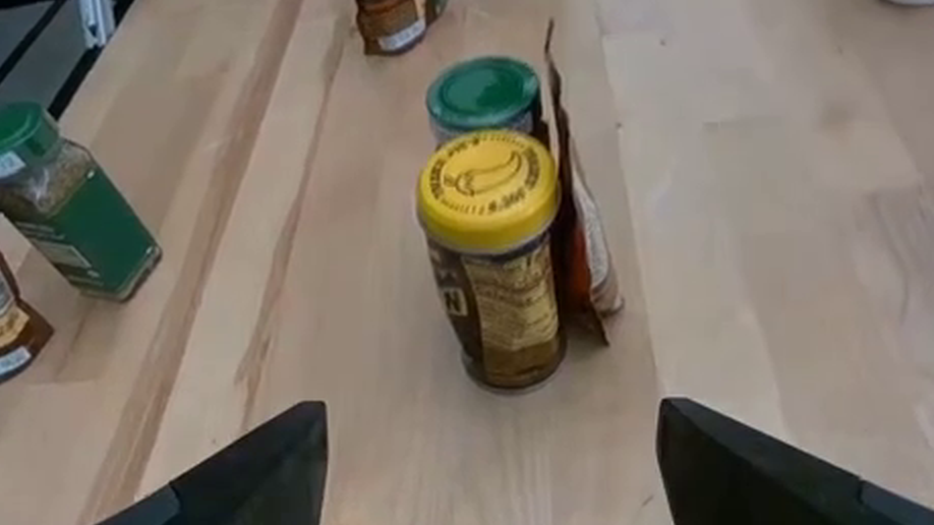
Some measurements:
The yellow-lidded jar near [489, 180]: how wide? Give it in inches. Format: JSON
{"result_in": 1.7}
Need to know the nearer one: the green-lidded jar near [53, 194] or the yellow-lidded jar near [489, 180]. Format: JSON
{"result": "yellow-lidded jar"}
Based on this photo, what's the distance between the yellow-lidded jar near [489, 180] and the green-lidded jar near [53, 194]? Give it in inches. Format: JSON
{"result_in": 9.0}
